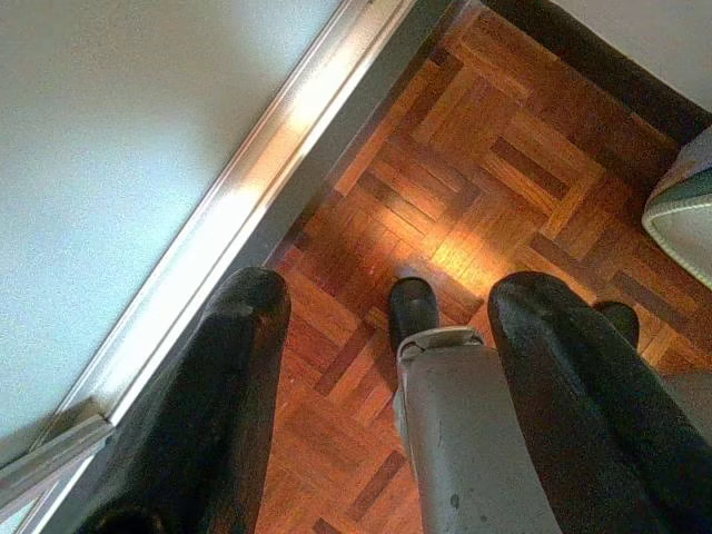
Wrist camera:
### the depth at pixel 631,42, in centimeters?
52.7cm

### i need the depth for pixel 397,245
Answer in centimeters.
66.1cm

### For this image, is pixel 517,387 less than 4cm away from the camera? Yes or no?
no

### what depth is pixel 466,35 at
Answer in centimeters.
65.6cm

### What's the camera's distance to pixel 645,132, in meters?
0.645m

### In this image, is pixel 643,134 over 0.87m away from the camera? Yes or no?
no

